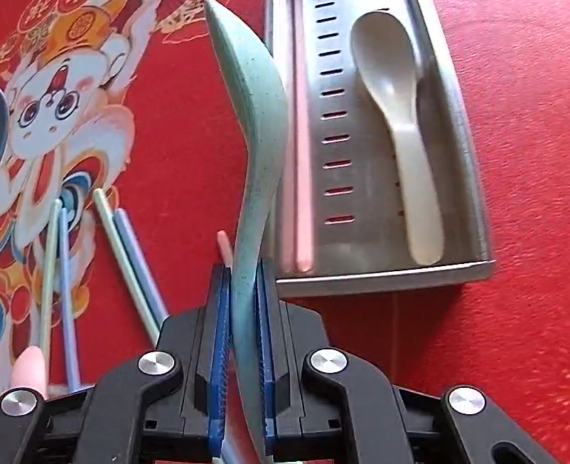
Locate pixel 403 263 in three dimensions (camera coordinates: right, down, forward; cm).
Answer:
(5.7, 1.6, 20.6)

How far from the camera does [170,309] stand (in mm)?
237

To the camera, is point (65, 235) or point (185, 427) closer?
point (185, 427)

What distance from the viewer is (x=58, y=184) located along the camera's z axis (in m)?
0.301

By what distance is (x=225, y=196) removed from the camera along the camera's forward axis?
252mm

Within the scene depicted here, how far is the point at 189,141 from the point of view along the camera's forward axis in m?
0.275

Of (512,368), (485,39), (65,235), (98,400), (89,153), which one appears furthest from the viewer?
(89,153)

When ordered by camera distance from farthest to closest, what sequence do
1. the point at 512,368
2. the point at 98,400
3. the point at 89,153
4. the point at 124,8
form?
the point at 124,8 → the point at 89,153 → the point at 512,368 → the point at 98,400

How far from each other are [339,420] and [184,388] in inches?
1.16

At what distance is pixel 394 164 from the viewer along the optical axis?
8.88 inches

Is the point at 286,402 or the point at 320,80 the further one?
the point at 320,80

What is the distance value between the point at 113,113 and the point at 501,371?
306 mm

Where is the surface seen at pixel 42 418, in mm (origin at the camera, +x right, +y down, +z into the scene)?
(-42, 35, 65)

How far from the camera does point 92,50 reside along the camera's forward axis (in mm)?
350

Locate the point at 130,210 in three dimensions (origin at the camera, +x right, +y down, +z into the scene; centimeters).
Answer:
(-9.9, -1.3, 27.0)

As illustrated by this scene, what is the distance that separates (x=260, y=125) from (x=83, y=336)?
8.11 inches

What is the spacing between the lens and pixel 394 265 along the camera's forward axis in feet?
0.681

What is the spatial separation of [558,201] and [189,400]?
0.650 feet

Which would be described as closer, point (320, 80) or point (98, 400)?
point (98, 400)

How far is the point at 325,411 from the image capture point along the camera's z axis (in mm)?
76

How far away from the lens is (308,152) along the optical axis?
242mm

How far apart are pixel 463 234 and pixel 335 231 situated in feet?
0.219
